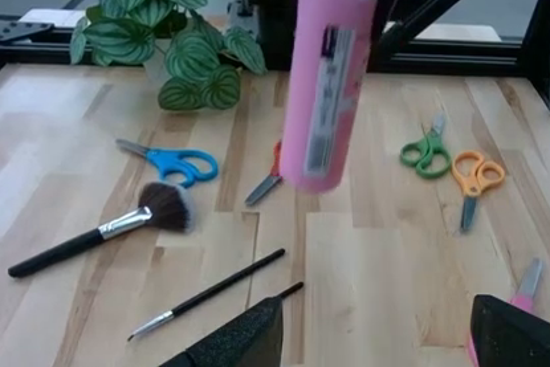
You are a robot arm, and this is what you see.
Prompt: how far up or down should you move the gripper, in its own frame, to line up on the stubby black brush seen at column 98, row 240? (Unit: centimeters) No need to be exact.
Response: down 7 centimeters

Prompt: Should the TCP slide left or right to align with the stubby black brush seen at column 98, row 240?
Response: left

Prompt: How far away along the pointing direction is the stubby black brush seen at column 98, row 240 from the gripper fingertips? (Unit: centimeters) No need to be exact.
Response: 25 centimeters

